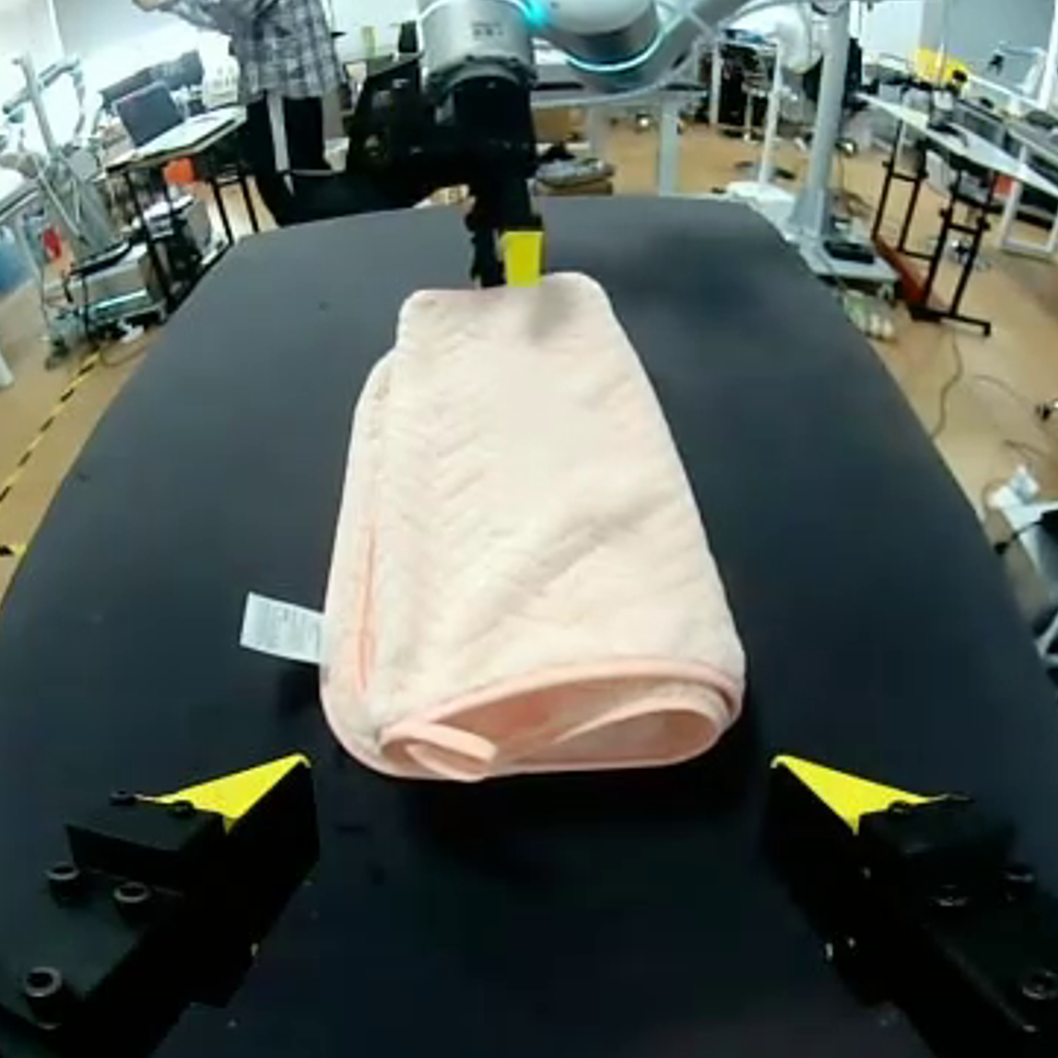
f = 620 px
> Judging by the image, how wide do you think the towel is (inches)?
7.7
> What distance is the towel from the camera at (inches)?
11.1
